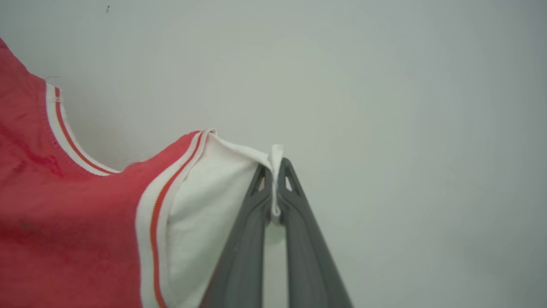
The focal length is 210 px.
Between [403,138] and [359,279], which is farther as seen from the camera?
[359,279]

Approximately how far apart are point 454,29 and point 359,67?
4.86 inches

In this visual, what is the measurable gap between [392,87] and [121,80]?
0.366 meters

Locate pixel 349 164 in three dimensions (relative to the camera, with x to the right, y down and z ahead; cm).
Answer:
(11.2, 1.7, 29.9)

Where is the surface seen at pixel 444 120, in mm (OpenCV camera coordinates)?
(228, -41, 269)

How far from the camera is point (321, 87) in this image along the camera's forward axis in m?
0.287

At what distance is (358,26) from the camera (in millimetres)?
270

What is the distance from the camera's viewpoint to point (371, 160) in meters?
0.294

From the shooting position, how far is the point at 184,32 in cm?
28.7

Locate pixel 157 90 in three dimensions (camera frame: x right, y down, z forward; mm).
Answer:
(-154, -82, 279)

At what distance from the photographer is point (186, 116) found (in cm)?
28.4

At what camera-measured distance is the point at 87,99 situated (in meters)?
0.283

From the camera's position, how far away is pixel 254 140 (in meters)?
0.288

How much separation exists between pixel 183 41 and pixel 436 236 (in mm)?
455

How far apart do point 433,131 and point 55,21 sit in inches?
21.15

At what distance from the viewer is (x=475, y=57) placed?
0.820ft

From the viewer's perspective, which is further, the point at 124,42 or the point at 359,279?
the point at 359,279

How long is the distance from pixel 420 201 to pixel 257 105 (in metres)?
0.267

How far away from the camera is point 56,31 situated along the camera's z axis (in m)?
0.266

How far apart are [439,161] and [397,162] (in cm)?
5.5
